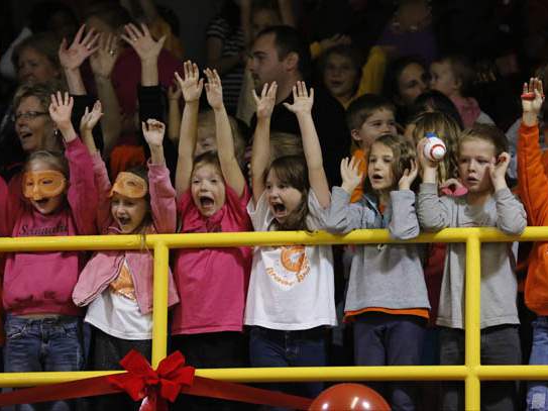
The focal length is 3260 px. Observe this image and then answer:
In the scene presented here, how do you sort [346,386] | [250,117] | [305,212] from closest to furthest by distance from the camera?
[346,386]
[305,212]
[250,117]

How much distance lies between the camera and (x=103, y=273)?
50.5ft

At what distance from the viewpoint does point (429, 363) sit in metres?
15.5

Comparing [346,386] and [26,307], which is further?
[26,307]

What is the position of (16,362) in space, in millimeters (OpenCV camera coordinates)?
(-1210, 736, 15335)

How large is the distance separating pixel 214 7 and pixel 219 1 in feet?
1.09

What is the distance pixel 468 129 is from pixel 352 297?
1.03 meters

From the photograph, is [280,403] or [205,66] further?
[205,66]

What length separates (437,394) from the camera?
1530 centimetres

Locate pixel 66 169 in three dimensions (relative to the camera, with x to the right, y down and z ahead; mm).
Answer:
(-1016, -178, 15945)

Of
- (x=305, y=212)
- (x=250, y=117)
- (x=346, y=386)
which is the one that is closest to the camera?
(x=346, y=386)

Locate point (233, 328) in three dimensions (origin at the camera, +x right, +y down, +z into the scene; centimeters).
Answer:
(-19, 57, 1520)

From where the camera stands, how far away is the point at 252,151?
15.9 meters

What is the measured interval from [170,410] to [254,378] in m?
0.88

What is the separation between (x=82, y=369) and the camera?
15.4 m

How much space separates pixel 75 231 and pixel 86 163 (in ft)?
1.58

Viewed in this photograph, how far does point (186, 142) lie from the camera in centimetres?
1581

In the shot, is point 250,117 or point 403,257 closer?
point 403,257

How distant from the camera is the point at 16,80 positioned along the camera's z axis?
19.9 m

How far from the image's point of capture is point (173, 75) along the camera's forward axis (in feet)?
62.7

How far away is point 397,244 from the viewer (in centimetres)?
1507

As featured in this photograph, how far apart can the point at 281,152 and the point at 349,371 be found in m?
2.04

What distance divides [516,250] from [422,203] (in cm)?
72
